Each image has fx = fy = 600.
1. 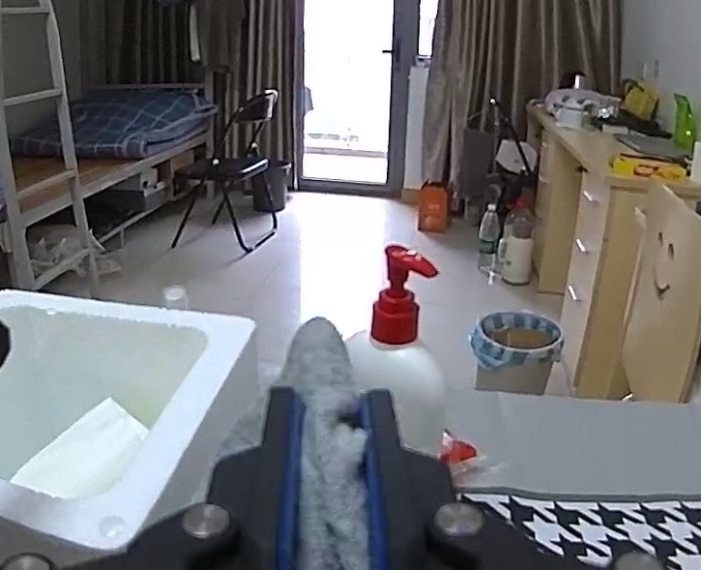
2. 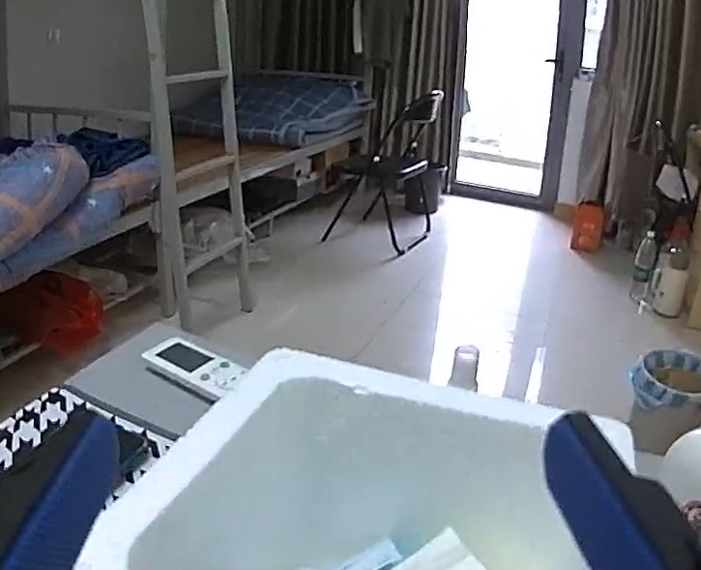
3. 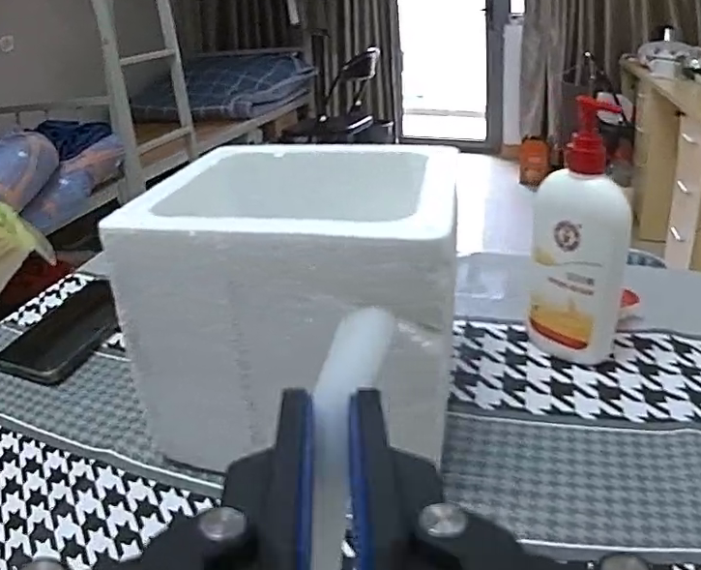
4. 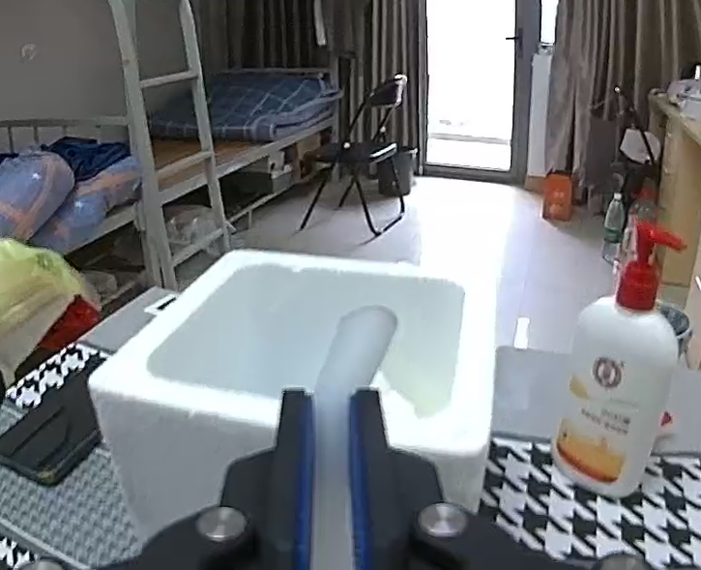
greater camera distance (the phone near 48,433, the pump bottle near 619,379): phone
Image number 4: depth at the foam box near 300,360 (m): 0.39
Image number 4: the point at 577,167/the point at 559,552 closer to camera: point at 559,552
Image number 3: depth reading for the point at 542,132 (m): 3.47
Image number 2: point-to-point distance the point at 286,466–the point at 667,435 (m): 1.48
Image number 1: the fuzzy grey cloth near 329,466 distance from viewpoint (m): 0.10
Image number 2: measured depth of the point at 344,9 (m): 3.55
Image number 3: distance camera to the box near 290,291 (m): 0.27
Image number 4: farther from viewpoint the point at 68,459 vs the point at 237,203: point at 237,203
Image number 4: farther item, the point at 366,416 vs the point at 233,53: point at 233,53
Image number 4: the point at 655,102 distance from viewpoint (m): 2.76
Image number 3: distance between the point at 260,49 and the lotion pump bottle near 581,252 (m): 3.85
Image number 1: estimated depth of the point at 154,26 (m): 3.57
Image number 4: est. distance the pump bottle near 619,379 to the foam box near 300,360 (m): 0.21
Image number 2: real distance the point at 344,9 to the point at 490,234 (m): 1.75
